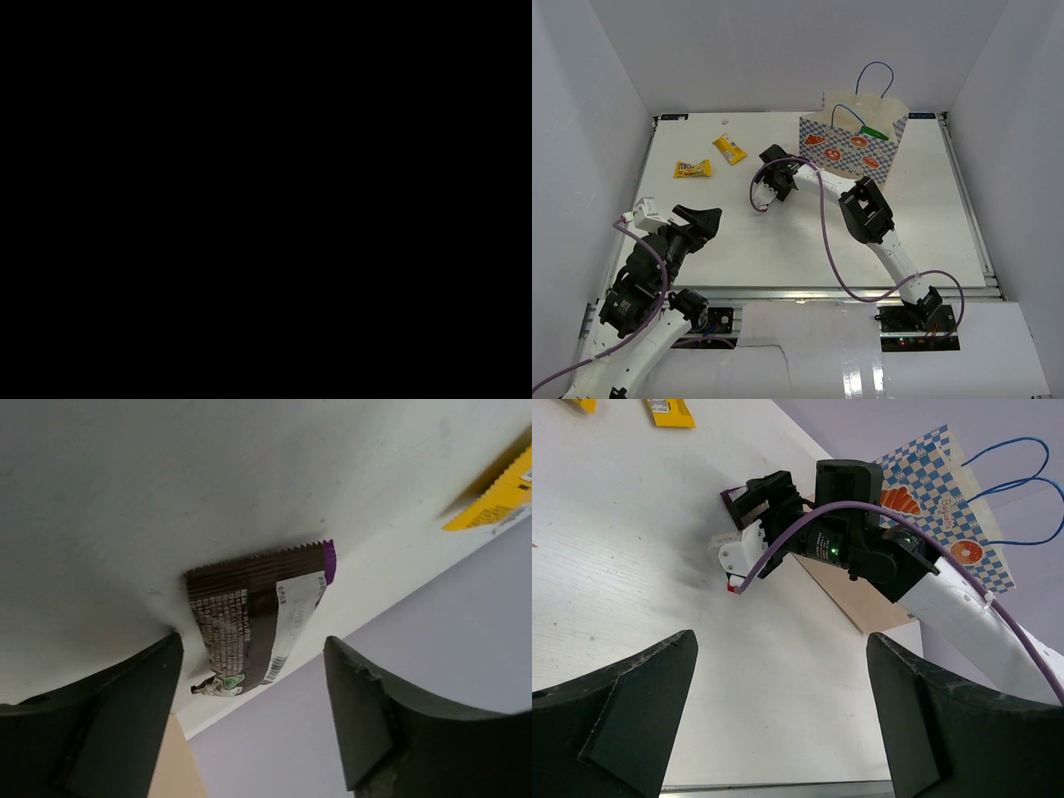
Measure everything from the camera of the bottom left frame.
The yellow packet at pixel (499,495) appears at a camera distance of 18.0 centimeters.
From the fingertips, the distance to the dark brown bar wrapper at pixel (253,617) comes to 3.3 centimeters.
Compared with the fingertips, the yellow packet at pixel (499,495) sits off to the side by 13.6 centimeters to the right.
